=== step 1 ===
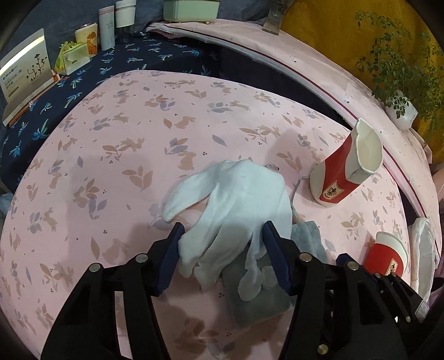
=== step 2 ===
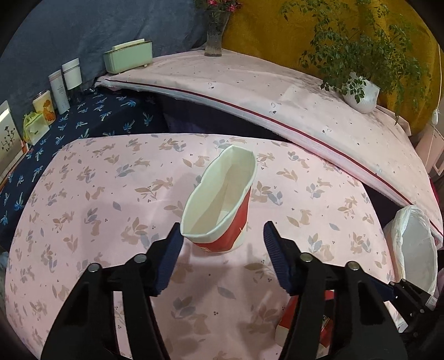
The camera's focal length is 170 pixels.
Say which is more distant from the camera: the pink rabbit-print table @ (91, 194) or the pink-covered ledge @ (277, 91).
The pink-covered ledge.
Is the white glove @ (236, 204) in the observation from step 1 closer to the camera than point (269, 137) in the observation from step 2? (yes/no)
Yes.
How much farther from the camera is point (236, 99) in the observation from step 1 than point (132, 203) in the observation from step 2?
3.9 cm.
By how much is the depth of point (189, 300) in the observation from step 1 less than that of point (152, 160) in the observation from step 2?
14.2 cm.
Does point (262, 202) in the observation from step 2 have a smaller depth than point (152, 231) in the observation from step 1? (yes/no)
No.
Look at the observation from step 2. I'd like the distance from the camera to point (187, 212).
Approx. 10.6 cm.
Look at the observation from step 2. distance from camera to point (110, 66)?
Approx. 44.2 cm.
